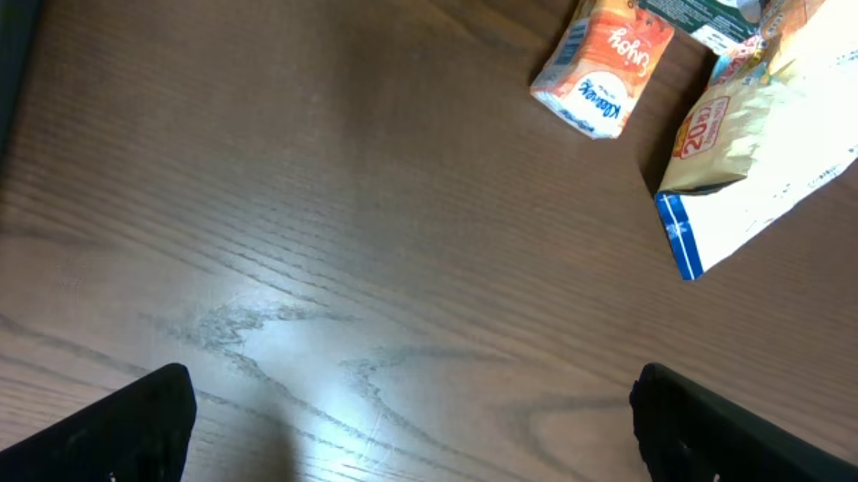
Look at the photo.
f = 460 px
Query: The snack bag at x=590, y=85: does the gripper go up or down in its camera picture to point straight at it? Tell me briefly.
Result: It has to go up to point at the snack bag at x=590, y=85.
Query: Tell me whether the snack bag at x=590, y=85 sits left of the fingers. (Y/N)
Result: N
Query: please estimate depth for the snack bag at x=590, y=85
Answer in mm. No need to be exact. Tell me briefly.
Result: Around 247 mm.
